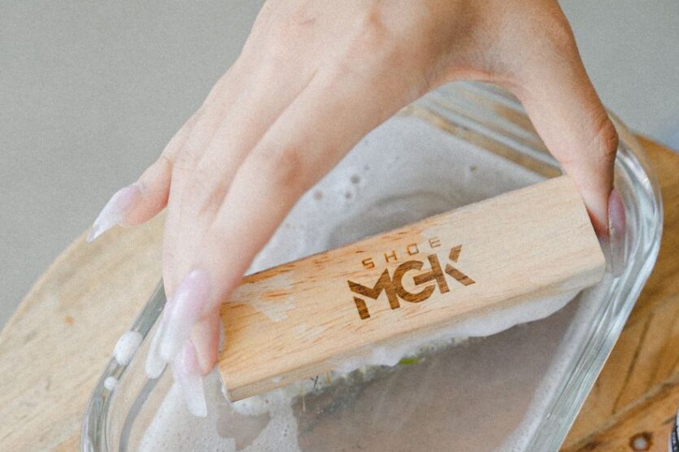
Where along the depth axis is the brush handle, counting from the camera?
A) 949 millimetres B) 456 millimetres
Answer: B
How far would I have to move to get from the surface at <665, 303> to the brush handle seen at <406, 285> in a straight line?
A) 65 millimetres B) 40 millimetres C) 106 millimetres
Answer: C
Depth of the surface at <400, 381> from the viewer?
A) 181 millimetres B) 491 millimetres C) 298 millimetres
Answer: B
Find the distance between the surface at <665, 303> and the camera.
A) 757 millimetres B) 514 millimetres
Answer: B
